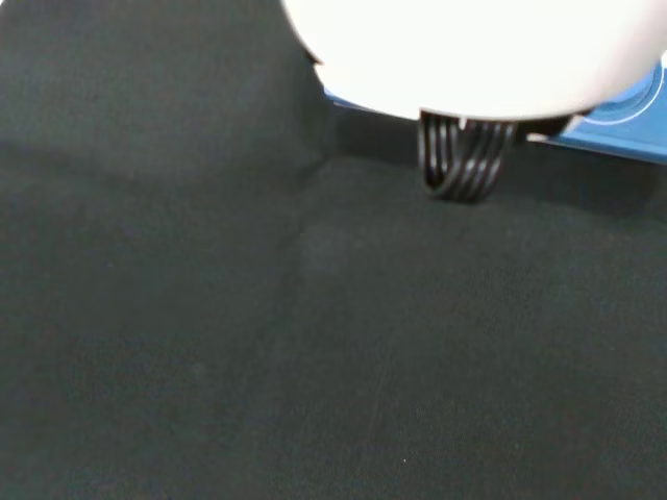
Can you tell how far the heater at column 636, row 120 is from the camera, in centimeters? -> ~26.1 cm
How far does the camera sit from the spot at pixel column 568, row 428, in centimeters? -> ~24.4 cm
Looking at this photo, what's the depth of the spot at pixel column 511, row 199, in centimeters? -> ~28.8 cm
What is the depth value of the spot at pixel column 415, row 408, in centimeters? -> ~25.7 cm
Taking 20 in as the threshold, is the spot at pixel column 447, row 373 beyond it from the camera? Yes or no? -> no
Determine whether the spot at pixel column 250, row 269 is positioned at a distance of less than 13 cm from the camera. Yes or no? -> no
